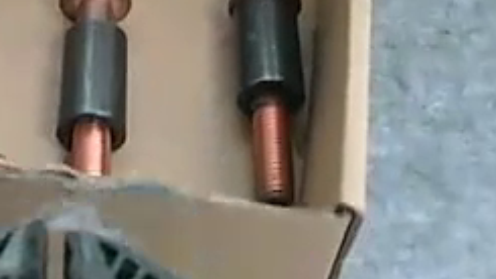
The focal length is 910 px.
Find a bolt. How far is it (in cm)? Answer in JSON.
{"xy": [264, 1], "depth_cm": 25.5}
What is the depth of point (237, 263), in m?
0.187
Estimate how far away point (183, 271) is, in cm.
19.4
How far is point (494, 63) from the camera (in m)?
0.268
